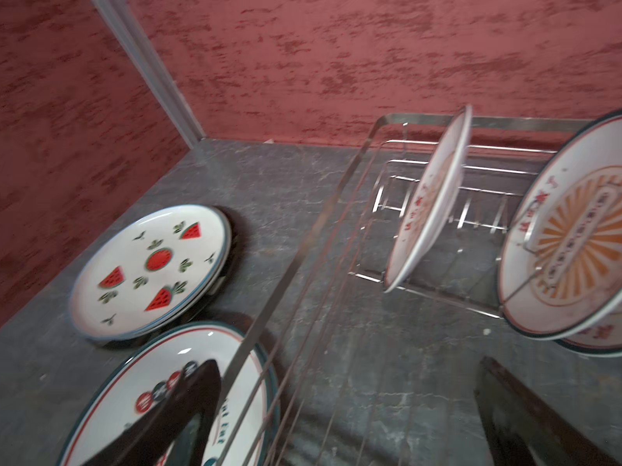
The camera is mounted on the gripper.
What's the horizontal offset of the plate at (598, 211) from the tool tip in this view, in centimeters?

19.3 centimeters to the right

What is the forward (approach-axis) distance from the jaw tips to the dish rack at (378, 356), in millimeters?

About 127 millimeters

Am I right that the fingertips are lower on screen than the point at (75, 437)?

No

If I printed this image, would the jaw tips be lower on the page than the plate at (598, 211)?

Yes

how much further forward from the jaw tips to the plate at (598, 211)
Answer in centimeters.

About 11.7 centimeters

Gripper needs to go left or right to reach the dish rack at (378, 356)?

Right

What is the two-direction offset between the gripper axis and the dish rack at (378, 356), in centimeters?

3.8 centimeters to the right and 15.1 centimeters down

